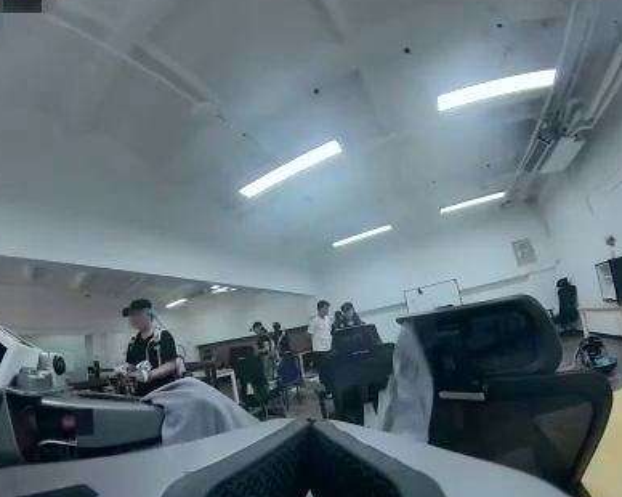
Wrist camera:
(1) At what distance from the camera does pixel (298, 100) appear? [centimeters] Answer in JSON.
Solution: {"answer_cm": 283.3}
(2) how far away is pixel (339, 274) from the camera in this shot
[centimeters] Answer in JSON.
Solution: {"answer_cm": 596.7}
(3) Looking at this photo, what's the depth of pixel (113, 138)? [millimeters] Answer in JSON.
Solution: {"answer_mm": 2556}
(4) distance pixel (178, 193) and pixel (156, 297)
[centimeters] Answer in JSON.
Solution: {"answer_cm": 293.8}
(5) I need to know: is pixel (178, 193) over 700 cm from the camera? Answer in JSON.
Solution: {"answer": false}
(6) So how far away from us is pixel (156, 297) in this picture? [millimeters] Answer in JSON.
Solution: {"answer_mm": 5201}
